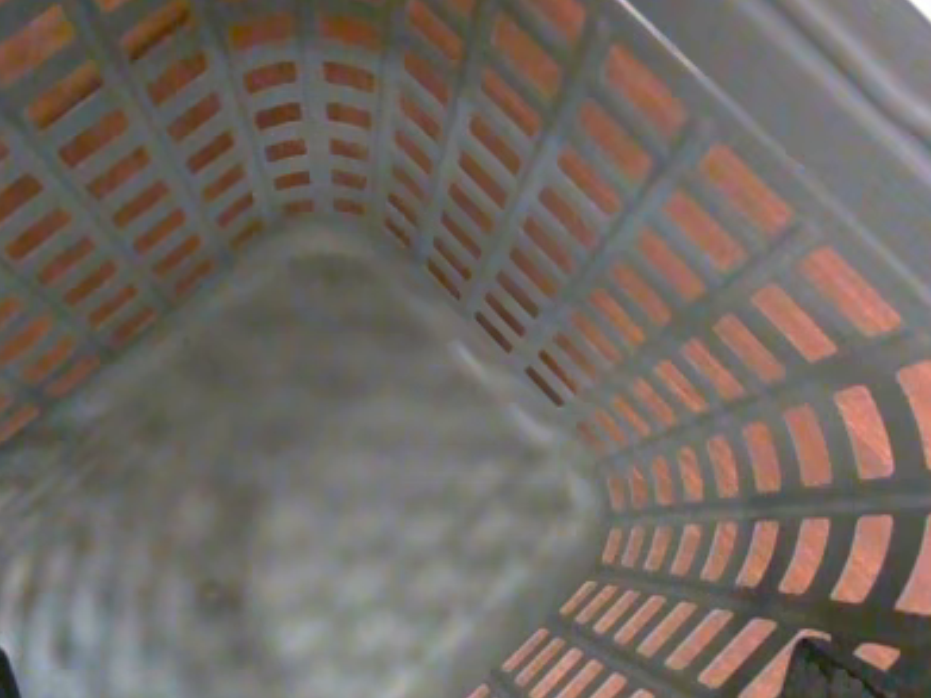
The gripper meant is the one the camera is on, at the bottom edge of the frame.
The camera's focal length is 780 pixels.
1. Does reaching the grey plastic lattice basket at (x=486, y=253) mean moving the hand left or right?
Right.
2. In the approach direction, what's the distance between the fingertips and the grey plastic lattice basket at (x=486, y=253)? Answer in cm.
25.3 centimetres.
